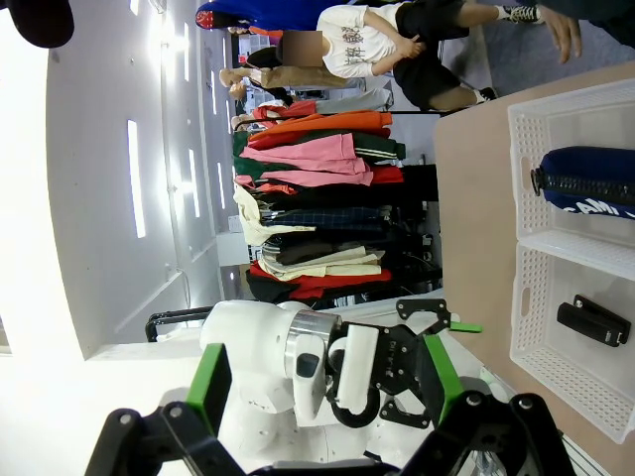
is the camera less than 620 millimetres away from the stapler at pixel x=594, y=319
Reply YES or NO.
YES.
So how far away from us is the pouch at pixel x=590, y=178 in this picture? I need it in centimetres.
32.6 centimetres.
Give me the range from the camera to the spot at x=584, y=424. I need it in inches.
16.6 inches.
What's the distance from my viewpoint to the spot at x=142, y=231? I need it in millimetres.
3050 millimetres.
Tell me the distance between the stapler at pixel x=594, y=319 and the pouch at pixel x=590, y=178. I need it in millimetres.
197 millimetres.
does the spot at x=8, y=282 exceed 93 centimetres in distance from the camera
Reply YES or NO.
YES.
